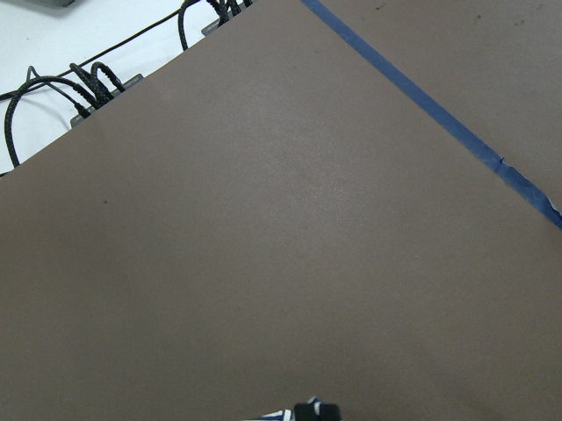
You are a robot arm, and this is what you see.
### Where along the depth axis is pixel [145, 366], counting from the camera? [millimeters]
237 millimeters.

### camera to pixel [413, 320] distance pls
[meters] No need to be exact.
0.22 meters.

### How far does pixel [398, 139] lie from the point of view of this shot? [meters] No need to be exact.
0.27 meters.

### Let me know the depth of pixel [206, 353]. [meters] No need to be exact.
0.23 meters.

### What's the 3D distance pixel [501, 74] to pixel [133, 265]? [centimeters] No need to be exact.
27 centimeters.

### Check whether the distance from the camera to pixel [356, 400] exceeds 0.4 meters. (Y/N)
N.

